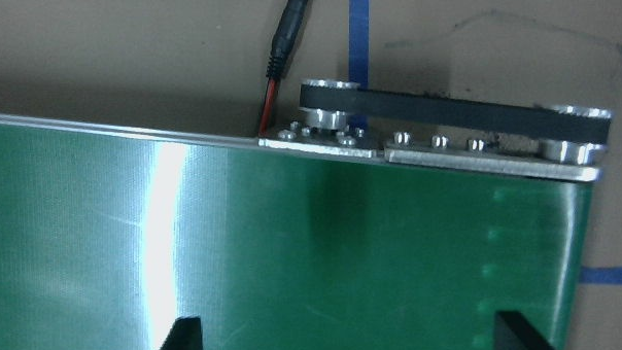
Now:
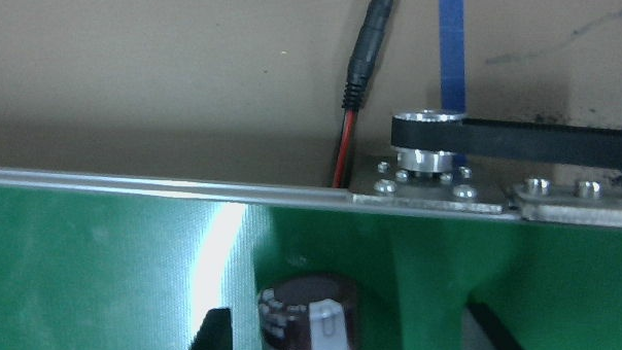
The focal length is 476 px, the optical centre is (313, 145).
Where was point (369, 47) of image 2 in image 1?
[289, 27]
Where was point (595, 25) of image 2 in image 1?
[472, 20]
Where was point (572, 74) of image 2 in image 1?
[452, 59]
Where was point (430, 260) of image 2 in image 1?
[317, 193]
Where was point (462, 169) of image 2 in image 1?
[358, 129]
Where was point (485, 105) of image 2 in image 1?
[383, 81]
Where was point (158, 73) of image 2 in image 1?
[108, 39]
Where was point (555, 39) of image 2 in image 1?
[440, 30]
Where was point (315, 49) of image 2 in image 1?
[246, 26]
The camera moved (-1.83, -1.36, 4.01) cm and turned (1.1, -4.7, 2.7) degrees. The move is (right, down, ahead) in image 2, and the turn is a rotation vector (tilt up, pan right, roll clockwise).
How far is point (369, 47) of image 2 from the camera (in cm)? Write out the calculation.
Match in image 1: (289, 27)
Lens distortion: small
Without the rotation = (289, 27) rotated by (-1.1, 4.7, -2.7) degrees = (323, 37)
Disparity in x = 323 − 369 = -46 px
Pixels from centre = 323 − 313 = 10 px
Depth = (focal length × move right − pixels from centre × move ahead) ÷ disparity = (476 × (-1.83) − 10 × 4.01) ÷ (-46) = (-871.08 − 40.1) ÷ (-46) = -911.18 ÷ (-46) = 19.8 cm
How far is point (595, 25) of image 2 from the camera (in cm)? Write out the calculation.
Match in image 1: (472, 20)
Lens distortion: small
Without the rotation = (472, 20) rotated by (-1.1, 4.7, -2.7) degrees = (510, 18)
Disparity in x = 510 − 595 = -85 px
Pixels from centre = 510 − 313 = 197 px
Depth = (focal length × move right − pixels from centre × move ahead) ÷ disparity = (476 × (-1.83) − 197 × 4.01) ÷ (-85) = (-871.08 − 789.97) ÷ (-85) = -1661.05 ÷ (-85) = 19.5 cm
